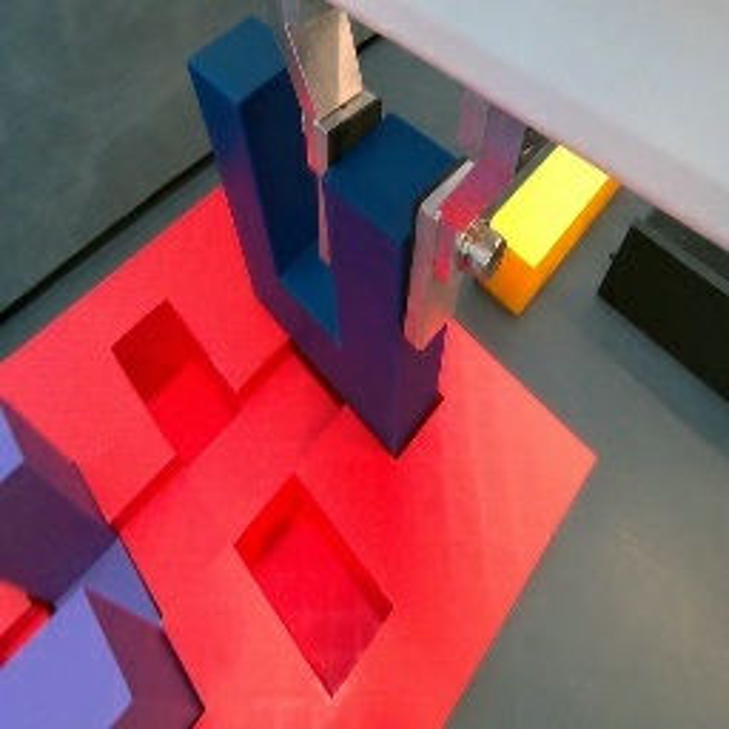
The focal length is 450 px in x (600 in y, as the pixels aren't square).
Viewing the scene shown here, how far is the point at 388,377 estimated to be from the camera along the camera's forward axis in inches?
6.29

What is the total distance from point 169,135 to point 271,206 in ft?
0.696

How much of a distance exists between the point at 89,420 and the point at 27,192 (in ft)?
0.552

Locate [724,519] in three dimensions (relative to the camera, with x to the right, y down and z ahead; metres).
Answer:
(0.199, 0.061, 0.238)

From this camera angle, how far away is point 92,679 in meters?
0.115

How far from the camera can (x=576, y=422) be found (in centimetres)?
26.2

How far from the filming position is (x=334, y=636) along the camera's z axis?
0.209 metres

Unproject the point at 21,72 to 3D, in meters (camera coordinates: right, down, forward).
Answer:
(-0.219, -0.145, 0.289)

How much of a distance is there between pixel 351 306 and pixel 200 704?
0.123 meters

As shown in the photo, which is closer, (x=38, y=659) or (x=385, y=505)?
(x=38, y=659)

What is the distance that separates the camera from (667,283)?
0.851 ft

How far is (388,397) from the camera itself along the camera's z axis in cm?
16.8

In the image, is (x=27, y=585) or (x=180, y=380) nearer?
(x=27, y=585)

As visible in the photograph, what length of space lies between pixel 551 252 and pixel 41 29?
348 millimetres

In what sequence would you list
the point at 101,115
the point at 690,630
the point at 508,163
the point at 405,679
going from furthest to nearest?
the point at 101,115, the point at 690,630, the point at 405,679, the point at 508,163

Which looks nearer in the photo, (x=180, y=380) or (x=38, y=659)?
(x=38, y=659)

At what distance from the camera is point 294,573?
0.221 meters

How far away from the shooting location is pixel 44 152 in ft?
0.981

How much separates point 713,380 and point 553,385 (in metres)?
0.095

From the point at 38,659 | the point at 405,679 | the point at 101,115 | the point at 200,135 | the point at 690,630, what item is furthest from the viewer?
the point at 200,135

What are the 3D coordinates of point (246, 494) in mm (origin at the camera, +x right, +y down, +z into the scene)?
(-50, 43, 203)

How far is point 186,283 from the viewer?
0.240 m

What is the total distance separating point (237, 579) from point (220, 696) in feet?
0.102
